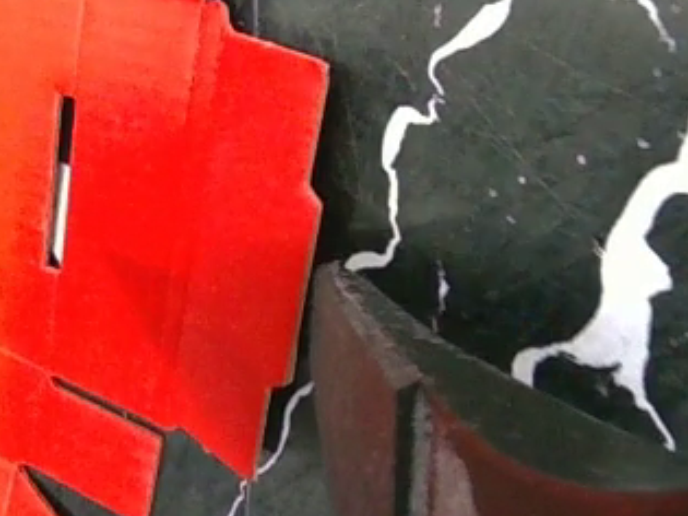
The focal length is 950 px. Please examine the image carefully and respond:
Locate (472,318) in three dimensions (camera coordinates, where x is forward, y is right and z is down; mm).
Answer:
(151, 19, 9)

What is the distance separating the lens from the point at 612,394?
0.146m

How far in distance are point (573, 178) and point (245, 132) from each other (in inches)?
1.98

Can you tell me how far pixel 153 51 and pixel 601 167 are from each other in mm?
73

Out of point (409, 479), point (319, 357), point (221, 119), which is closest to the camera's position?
point (409, 479)

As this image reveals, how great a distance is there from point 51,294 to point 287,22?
0.071 m

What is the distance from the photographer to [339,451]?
0.121 meters

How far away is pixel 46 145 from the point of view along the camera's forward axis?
0.170 meters

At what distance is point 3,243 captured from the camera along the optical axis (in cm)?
18.0

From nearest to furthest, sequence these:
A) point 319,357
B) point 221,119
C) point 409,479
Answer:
point 409,479, point 319,357, point 221,119

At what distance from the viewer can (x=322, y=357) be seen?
13.2 centimetres

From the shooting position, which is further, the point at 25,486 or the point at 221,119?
the point at 25,486

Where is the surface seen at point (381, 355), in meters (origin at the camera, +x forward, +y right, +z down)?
(0.104, 0.003, 0.010)

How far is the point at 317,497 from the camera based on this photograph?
16.9cm

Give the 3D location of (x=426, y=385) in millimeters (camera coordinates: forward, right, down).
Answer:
(96, 7, 12)

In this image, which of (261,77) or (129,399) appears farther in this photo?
(129,399)

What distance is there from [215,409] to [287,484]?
0.059 ft

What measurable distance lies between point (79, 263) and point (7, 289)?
2.0 cm

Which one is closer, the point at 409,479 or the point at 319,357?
the point at 409,479

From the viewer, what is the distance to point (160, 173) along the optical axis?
161 mm

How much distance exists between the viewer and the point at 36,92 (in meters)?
0.167

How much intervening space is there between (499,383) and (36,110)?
107 millimetres

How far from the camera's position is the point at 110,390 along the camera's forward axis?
0.178 m
